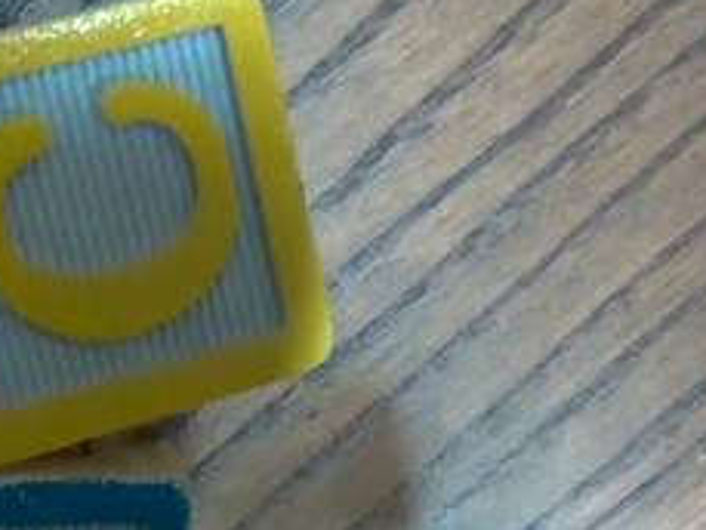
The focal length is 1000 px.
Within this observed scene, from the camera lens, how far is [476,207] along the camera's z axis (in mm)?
114

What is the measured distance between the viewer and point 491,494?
0.394 ft

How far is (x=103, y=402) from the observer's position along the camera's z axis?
71 mm

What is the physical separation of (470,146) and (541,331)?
2.3 cm

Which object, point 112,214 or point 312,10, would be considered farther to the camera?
point 312,10

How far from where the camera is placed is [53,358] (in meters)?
0.069

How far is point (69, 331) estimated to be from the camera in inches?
2.71

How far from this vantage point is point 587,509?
4.91 inches

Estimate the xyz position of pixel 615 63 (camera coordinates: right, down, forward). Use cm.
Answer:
(2.7, -2.2, 11.7)

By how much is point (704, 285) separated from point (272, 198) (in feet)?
0.228

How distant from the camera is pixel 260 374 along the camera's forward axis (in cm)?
7.4

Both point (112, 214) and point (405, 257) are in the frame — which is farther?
point (405, 257)

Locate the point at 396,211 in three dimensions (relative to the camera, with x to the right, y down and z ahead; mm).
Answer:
(4, -6, 111)

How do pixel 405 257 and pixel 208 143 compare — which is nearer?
pixel 208 143

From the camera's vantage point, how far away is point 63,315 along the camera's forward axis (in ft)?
0.225

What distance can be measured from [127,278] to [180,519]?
0.74 inches

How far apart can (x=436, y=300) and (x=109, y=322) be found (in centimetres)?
5.1

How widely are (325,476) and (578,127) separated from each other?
0.047 meters

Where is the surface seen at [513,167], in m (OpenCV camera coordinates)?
(0.017, -0.010, 0.115)

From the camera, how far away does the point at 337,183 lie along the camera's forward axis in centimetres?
10.8
